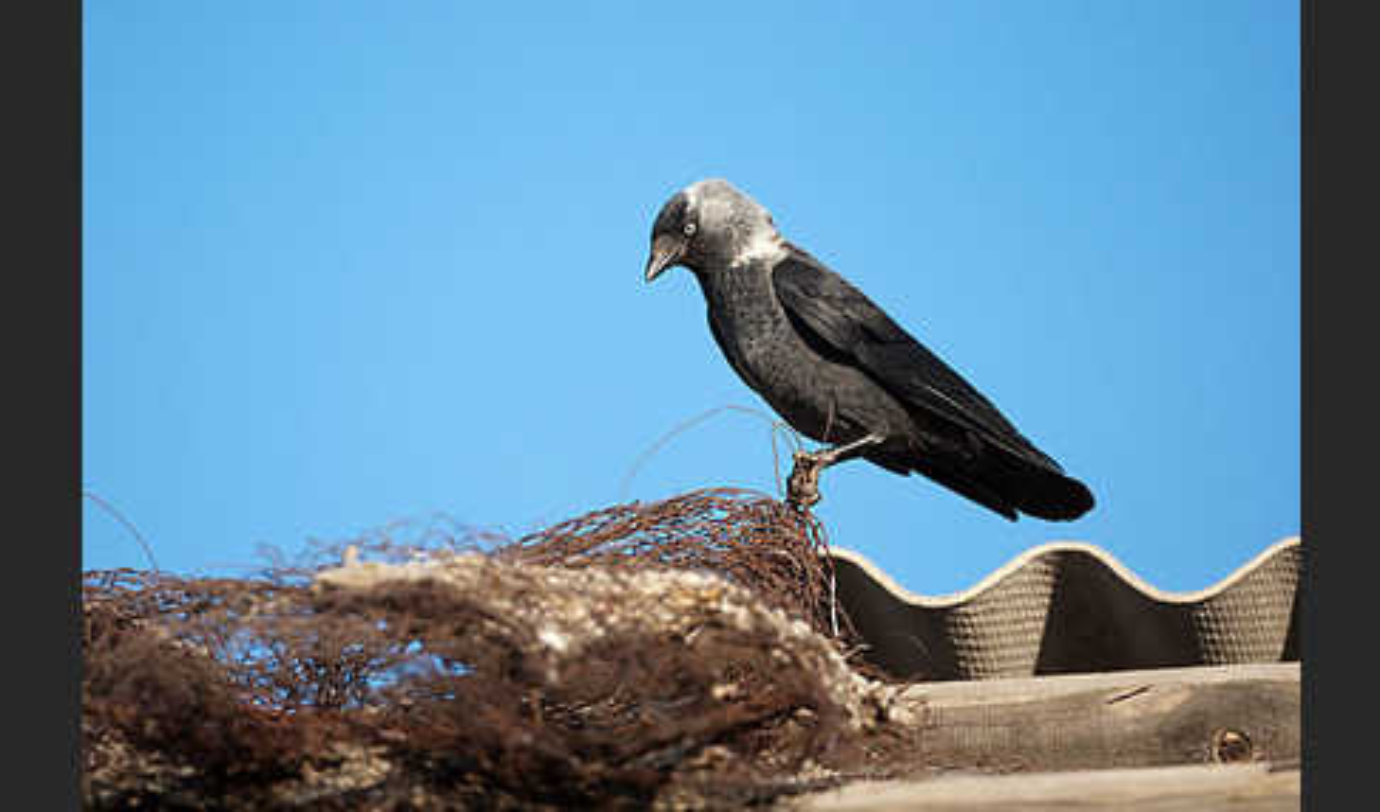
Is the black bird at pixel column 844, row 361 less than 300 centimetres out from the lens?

Yes.

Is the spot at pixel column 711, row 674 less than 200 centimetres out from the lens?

Yes.

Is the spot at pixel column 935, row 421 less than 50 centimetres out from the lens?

No.

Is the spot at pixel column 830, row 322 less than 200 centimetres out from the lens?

Yes.

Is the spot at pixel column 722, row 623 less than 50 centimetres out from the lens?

No.

